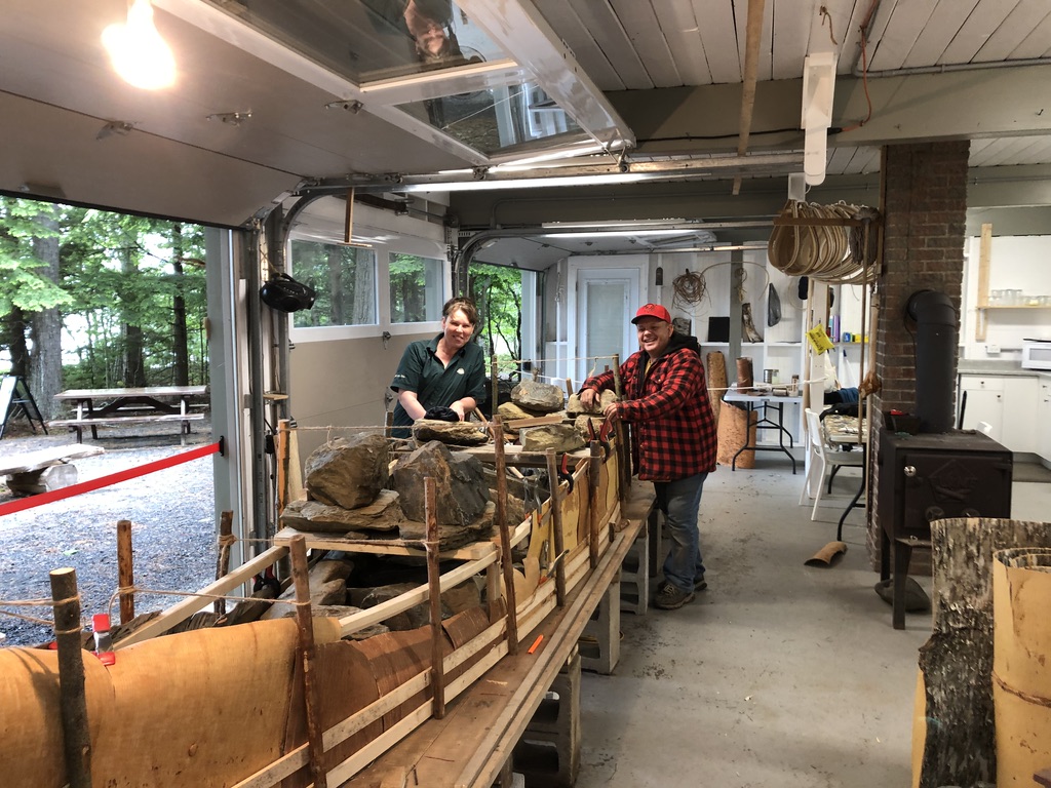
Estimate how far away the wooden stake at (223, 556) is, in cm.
239.1
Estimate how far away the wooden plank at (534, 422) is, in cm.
395.7
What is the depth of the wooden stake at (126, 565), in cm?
188.3
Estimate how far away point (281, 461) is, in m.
2.867
